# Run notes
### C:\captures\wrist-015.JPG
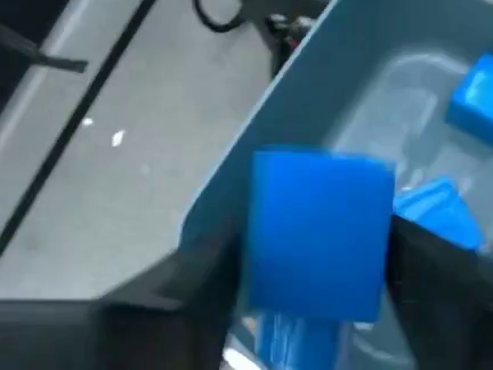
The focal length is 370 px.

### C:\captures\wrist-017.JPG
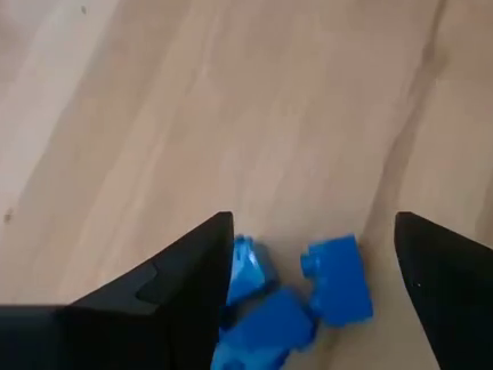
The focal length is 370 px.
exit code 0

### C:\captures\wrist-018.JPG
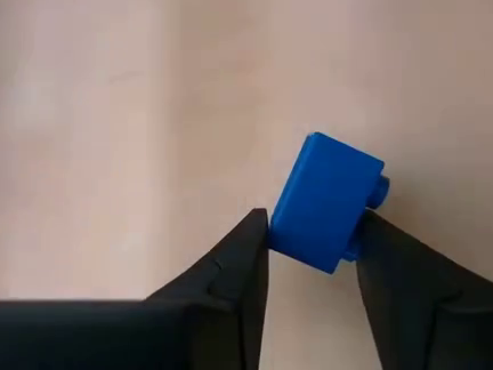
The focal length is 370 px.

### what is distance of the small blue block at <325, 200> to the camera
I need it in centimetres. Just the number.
9.6

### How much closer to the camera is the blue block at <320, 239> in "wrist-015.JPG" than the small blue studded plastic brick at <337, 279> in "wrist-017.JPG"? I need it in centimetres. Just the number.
6.1

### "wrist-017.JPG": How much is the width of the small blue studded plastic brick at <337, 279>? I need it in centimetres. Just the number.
2.2

